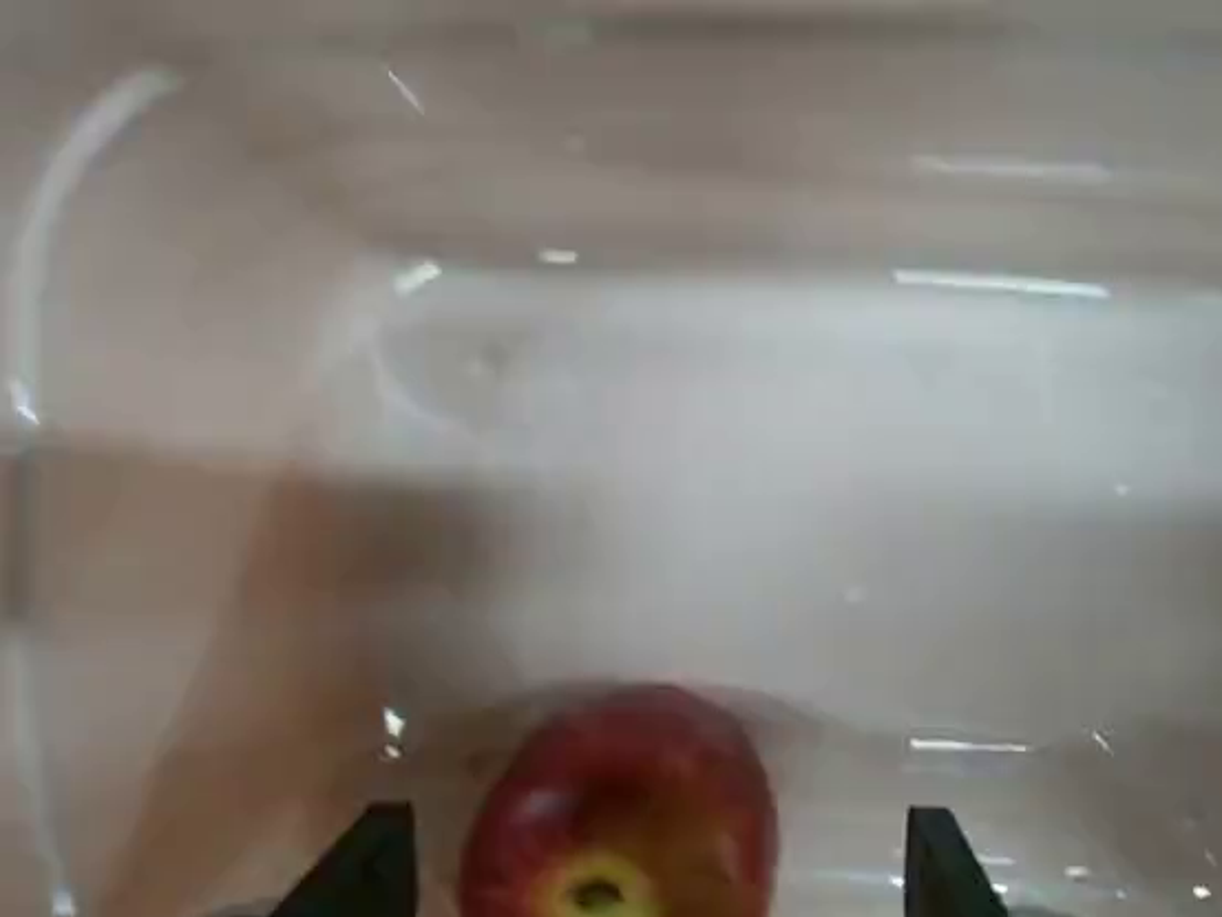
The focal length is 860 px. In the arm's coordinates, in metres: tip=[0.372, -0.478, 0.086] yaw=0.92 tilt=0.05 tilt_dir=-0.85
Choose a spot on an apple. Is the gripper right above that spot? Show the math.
Apple: at (615, 884)
Spot straight below the gripper: (679, 734)
Error right in the image: about -0.013 m
Error up in the image: about -0.027 m
Image right, in the arm's axes = (cos(yaw), sin(yaw)) = (cos(0.92), sin(0.92)) = (0.606, 0.796)
Image up, in the arm's axes = (-sin(yaw), cos(yaw)) = (-0.796, 0.606)
Move = error right * image right + error up * image up = -0.013 * (0.606, 0.796) + (-0.027) * (-0.796, 0.606) = (0.014, -0.027) m
Goal = tip + move = (0.372, -0.478) + (0.014, -0.027) = (0.386, -0.505) m
Distance to move = sqrt(0.014^2 + (-0.027)^2) = 0.030 m
Lined up (within 0.02 m)? 0.030 >= 0.02, so no
